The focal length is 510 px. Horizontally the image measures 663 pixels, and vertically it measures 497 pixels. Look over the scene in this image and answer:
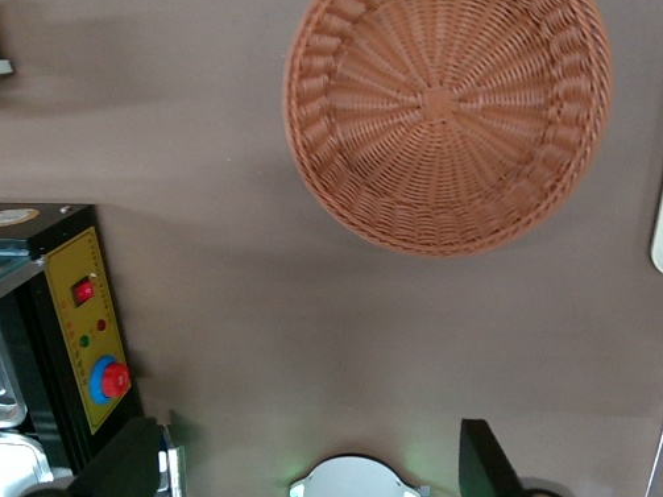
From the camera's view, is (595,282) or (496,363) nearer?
(595,282)

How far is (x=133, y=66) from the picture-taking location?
0.547 meters

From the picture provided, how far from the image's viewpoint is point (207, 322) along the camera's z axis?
2.159 ft

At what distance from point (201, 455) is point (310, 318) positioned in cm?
29.7

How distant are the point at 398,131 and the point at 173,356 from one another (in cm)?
41.8

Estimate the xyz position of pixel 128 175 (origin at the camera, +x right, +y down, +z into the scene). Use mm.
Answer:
(-232, -83, 595)

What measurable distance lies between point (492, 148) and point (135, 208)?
409mm

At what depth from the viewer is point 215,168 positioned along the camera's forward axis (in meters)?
0.577

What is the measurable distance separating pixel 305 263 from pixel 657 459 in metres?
0.524

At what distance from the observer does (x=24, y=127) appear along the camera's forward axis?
1.940 ft

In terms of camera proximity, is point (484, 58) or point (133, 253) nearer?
point (484, 58)

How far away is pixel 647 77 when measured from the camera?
47.8cm

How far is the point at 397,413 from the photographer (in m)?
0.670

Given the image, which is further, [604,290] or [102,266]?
[102,266]

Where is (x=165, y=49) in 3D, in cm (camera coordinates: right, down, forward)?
(-17.0, -20.4, 53.6)

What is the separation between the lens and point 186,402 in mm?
715

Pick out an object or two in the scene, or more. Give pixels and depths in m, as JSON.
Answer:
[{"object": "basket", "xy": [448, 94], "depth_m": 0.500}]

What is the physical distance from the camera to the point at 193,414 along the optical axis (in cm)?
72.1
